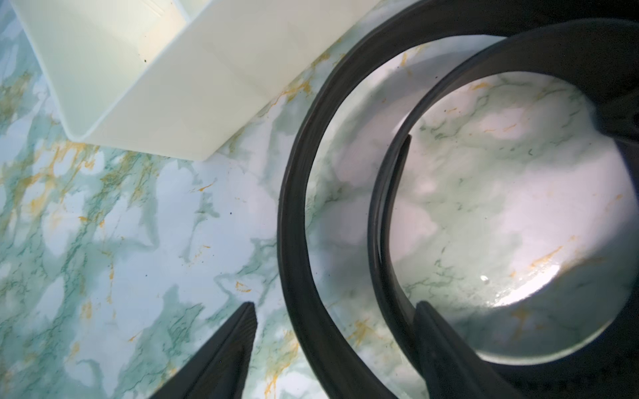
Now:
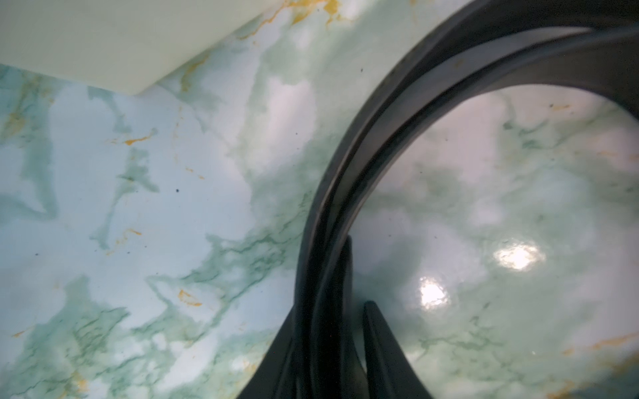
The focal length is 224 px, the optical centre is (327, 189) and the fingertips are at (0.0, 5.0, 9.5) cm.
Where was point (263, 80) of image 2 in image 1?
[274, 136]
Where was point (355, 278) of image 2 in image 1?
[346, 248]
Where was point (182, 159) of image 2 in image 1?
[232, 192]
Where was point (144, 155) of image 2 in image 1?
[210, 195]
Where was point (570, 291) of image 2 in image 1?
[499, 227]
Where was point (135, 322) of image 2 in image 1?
[208, 313]
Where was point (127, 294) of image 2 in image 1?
[202, 292]
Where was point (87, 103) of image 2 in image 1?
[177, 172]
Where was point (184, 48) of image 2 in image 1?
[231, 128]
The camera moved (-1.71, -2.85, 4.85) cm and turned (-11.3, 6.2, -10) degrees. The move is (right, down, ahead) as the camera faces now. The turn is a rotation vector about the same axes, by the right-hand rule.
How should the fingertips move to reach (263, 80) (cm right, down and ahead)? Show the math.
Same point in image 1: (274, 136)
Lens distortion: small
Without the rotation = (274, 136) rotated by (11.3, -6.2, 10) degrees = (258, 72)
Shift in y = 72 - 80 = -8 px, too small to triangulate
Depth by eye ≈ 9.0 cm
Right of the camera ≈ -2.6 cm
Down from the camera ≈ -4.1 cm
From the fingertips = (right, down, depth) - fingertips = (-2.6, -4.1, 9.0) - (0.0, 5.0, 9.5) = (-2.6, -9.1, -0.5) cm
Would the fingertips close on that exact spot? no
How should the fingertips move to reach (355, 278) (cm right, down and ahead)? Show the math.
Same point in image 1: (346, 248)
Lens distortion: small
Without the rotation = (346, 248) rotated by (11.3, -6.2, 10) degrees = (315, 203)
Shift in y = 203 - 278 = -75 px
Pixels from centre = 203 - 189 = 14 px
Depth = (focal length × move down - pixels from centre × move ahead) / shift = (224 × (-2.85) - 14 × 4.85) / (-75) = (-638.4 - 67.9) / (-75) = -706.3 / (-75) = 9.4 cm
Right of the camera ≈ 1.2 cm
Down from the camera ≈ 3.5 cm
From the fingertips = (right, down, depth) - fingertips = (1.2, 3.5, 9.4) - (0.0, 5.0, 9.5) = (1.2, -1.5, -0.1) cm
Would the fingertips close on that exact spot? maybe
